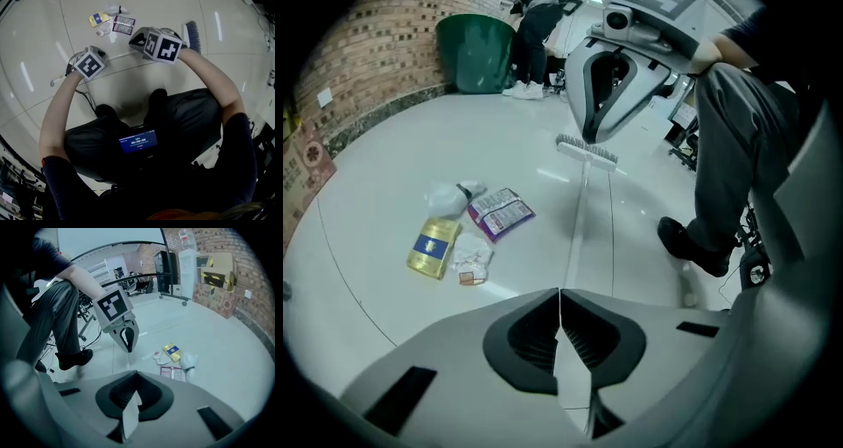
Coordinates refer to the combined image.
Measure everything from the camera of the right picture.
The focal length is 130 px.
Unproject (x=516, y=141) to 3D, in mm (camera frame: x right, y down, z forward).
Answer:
(-141, -269, 396)

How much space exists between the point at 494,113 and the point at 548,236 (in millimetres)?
730

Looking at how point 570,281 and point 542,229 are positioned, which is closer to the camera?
point 570,281

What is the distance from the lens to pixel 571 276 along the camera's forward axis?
203 millimetres

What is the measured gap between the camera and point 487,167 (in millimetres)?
289

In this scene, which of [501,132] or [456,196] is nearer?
[456,196]

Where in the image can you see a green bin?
[476,52]

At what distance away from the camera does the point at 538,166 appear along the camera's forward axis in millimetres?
344

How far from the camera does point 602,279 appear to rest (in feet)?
0.701

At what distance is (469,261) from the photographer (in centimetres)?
16.4

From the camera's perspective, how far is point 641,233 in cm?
31.1

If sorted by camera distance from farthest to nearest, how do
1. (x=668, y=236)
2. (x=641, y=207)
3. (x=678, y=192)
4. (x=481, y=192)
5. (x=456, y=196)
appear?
1. (x=678, y=192)
2. (x=641, y=207)
3. (x=668, y=236)
4. (x=481, y=192)
5. (x=456, y=196)

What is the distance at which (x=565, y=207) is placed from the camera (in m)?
0.283

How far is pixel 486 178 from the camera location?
26.8 cm

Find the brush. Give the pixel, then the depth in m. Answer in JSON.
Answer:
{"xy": [588, 149], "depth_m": 0.439}

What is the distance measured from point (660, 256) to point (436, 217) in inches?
19.28

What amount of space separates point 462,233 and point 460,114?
69.1cm

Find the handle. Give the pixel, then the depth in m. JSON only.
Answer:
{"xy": [576, 229], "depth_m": 0.261}

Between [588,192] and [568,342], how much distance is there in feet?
1.058

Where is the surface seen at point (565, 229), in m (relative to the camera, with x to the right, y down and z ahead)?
(0.014, 0.016, 0.253)
